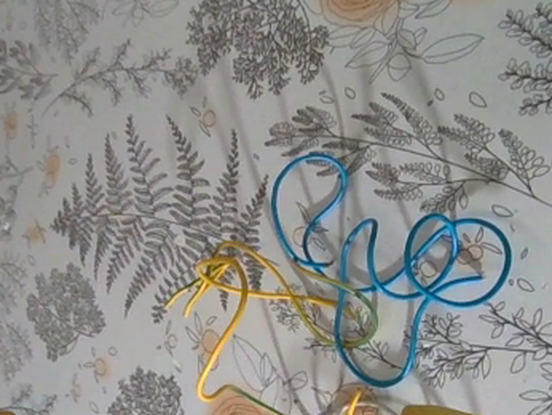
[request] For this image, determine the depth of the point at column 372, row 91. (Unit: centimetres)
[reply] 23 cm.
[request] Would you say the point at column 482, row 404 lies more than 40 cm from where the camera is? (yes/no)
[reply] No.
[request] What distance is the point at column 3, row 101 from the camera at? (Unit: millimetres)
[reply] 393 mm.
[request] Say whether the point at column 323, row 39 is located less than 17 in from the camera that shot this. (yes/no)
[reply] Yes.
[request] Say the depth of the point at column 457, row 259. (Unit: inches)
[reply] 8 in.
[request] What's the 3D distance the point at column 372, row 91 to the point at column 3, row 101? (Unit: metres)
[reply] 0.27 m.
